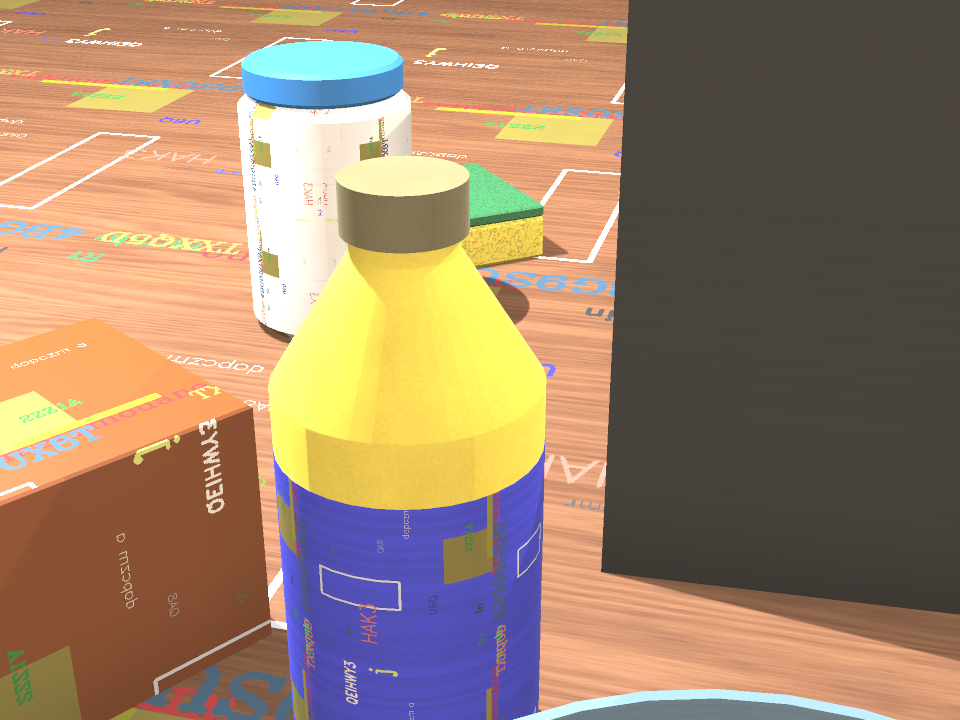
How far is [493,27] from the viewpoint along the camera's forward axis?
49.97 inches

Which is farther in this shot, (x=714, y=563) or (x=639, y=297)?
(x=714, y=563)

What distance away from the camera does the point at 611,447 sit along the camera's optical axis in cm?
41.9

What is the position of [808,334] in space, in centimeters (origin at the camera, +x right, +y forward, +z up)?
(9.8, 38.9, 0.8)

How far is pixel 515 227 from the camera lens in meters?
0.692

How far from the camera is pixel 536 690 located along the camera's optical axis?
344 mm

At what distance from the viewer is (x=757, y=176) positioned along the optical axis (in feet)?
1.220

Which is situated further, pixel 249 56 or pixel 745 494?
pixel 249 56

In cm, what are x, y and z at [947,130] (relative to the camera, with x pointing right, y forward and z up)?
(12.8, 35.6, 6.3)

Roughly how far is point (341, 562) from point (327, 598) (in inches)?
0.50

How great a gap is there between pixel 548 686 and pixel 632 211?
143 millimetres

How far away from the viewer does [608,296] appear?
2.157ft

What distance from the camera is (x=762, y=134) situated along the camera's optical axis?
0.367m

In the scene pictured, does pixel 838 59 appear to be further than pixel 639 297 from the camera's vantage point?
No

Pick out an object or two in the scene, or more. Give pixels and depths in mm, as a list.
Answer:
- jar (301, 155): 561 mm

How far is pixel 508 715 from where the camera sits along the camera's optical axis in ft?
1.080

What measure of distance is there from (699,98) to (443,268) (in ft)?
0.380

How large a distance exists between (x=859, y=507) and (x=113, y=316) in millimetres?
379
